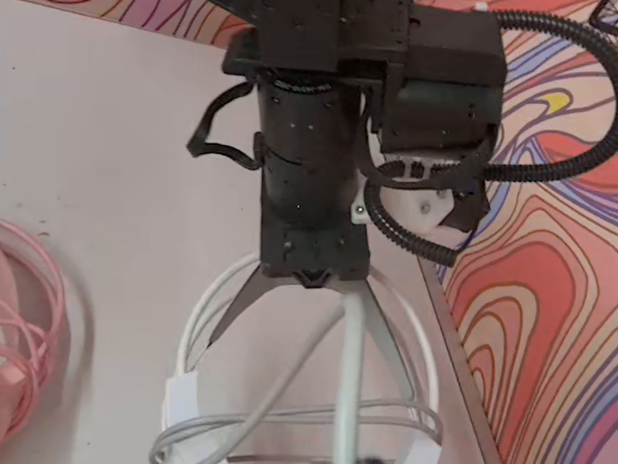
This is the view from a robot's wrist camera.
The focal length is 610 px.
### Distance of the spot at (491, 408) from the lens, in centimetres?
66.7 centimetres, roughly.

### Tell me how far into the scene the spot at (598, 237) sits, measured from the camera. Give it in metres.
0.569 metres, roughly.

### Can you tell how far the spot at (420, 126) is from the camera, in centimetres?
Close to 28.8 centimetres.

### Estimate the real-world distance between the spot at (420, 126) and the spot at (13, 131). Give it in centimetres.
~46.1 centimetres

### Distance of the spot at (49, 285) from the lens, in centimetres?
It's about 52.1 centimetres away.

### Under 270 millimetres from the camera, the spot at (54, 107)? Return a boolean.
False

